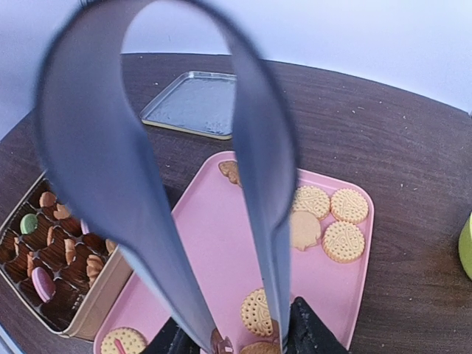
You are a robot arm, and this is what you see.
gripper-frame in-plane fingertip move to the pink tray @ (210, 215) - 3.6 centimetres left, 6.9 centimetres down
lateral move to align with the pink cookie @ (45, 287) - 19.2 centimetres left
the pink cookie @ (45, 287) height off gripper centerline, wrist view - 8.4 centimetres down
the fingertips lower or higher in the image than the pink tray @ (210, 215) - lower
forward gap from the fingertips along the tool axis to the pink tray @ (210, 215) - 17.9 centimetres
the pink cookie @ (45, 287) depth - 17.6 centimetres
